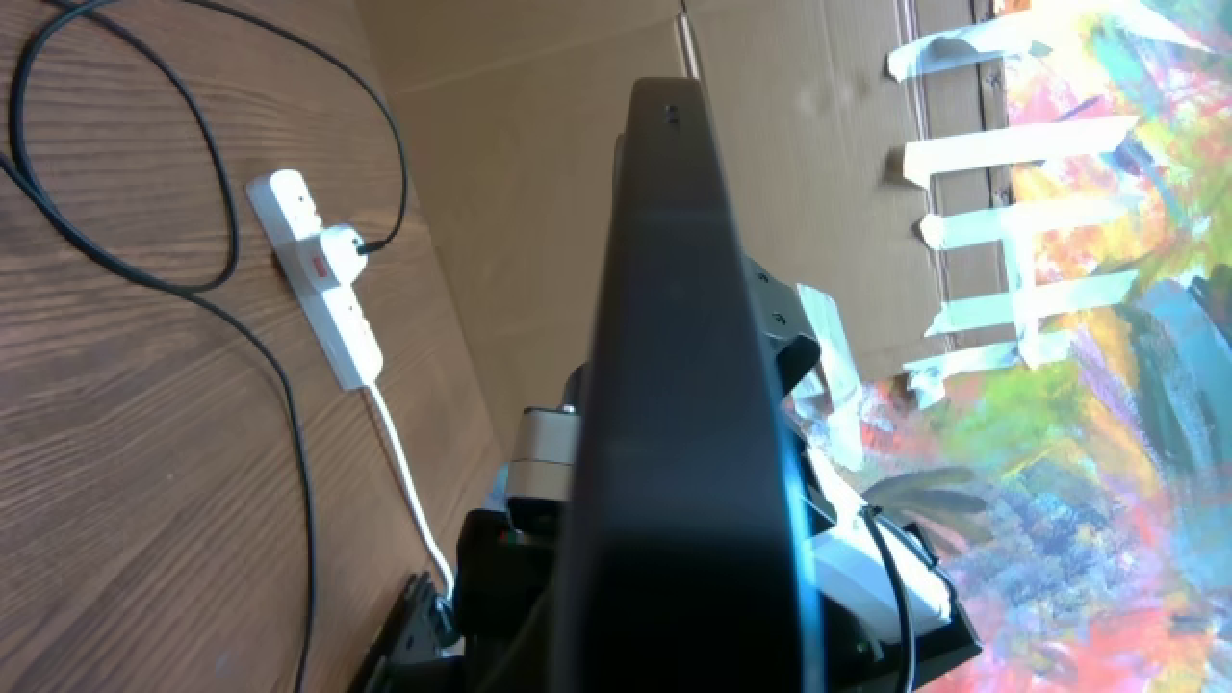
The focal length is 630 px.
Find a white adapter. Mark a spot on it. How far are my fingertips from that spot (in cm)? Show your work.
Where the fingertips would meet: at (611, 569), depth ≈ 9.5 cm
White adapter: at (322, 260), depth ≈ 52.8 cm
Forward = object depth - fingertip depth = 52.8 - 9.5 = 43.3 cm
Right of the fingertips ≈ -25.0 cm
Down from the fingertips ≈ -10.7 cm
Distance = √(forward² + right² + down²) = √(43.3² + (-25.0)² + (-10.7)²) = 51.1 cm
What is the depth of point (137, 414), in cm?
36.5
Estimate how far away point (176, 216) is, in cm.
43.3
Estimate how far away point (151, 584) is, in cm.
34.7
